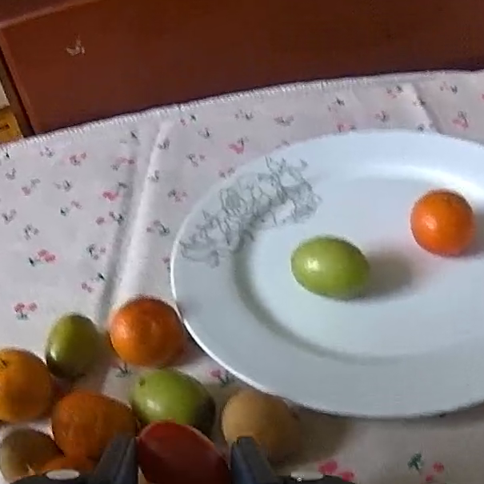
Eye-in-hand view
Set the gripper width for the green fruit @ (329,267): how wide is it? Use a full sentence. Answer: The green fruit @ (329,267) is roughly 37 mm across.
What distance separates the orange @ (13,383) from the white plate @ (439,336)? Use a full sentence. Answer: The vector from the orange @ (13,383) to the white plate @ (439,336) has a length of 185 mm.
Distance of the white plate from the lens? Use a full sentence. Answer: In this image, the depth of the white plate is roughly 236 mm.
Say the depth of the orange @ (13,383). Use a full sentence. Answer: The orange @ (13,383) appears at a camera distance of 253 mm.
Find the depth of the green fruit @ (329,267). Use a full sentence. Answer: Measured from the camera, the green fruit @ (329,267) is 254 mm away.
